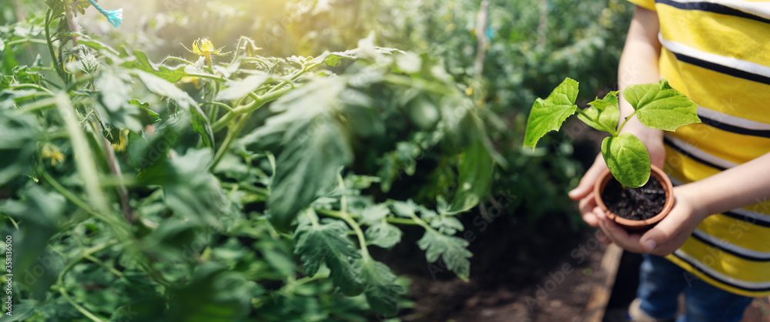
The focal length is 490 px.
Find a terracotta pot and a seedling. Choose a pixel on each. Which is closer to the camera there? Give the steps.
Terracotta pot: at (637, 223), depth ~ 53.4 cm
Seedling: at (607, 119), depth ~ 43.9 cm
Depths: 43.9 < 53.4
Answer: seedling
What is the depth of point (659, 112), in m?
0.417
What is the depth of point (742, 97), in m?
0.542
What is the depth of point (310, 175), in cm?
27.5
